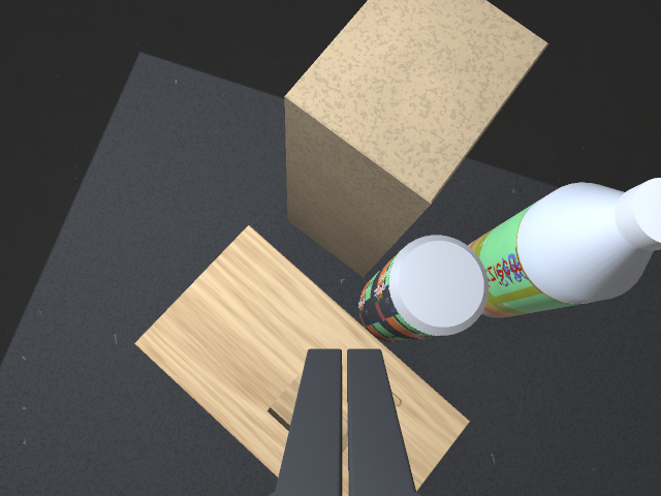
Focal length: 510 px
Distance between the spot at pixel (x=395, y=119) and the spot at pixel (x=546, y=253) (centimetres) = 12
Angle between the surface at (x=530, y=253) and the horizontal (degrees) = 89
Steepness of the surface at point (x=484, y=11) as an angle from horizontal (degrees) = 0
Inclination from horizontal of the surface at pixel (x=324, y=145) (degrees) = 90
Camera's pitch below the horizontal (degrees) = 77
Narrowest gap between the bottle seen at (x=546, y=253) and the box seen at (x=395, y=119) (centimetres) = 5
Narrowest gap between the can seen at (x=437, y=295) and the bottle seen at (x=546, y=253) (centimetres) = 3
